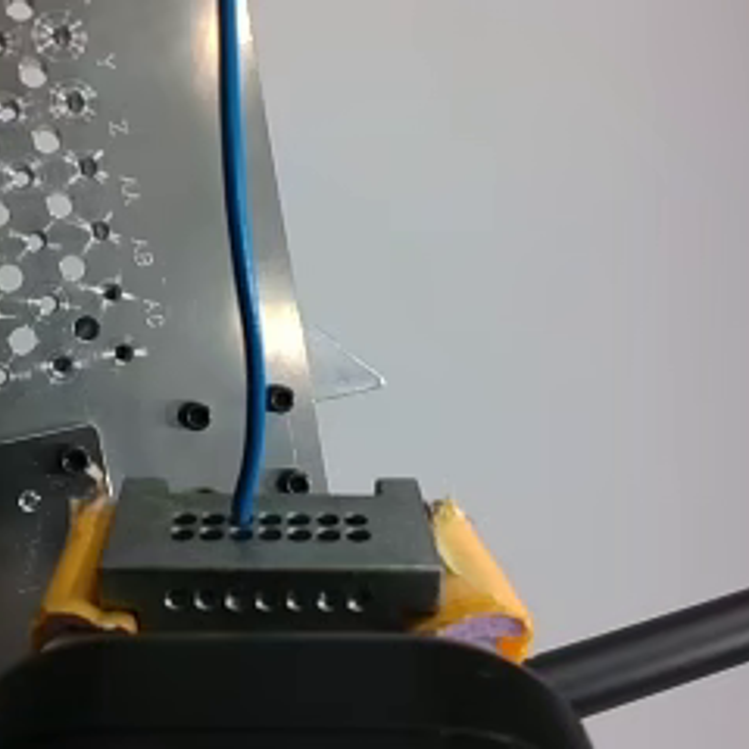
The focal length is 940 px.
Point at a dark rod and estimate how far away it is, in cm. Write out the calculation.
Location: (744, 616)
Endpoints: (720, 596), (741, 661)
Span in pixels = √((741 − 720)² + (661 − 596)²) = 68 px
Actual span ≈ 2.9 cm
Depth = focal length × actual span / span in pixels = 940 × 2.9 / 68 = 40.1 cm
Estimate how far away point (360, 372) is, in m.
0.345
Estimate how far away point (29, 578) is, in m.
0.300
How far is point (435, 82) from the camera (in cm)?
35.0
